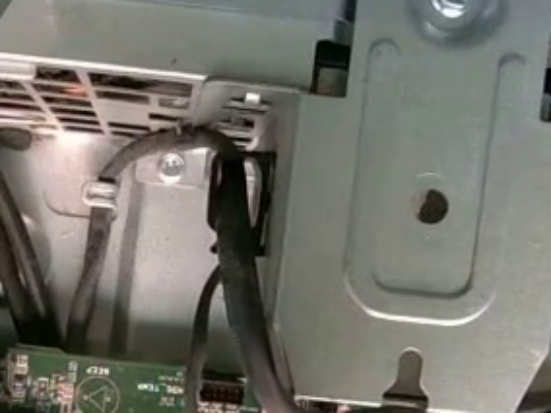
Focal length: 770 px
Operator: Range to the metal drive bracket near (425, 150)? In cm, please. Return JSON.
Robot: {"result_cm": 13.8}
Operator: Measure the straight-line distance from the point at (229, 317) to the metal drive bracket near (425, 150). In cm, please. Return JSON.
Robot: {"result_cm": 4.5}
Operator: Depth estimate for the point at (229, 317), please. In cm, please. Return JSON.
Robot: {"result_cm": 14.1}
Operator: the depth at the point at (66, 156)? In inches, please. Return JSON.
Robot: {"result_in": 8.9}
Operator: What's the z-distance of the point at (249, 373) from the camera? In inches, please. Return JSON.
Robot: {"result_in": 5.7}
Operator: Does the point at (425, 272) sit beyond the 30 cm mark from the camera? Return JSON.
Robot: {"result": false}
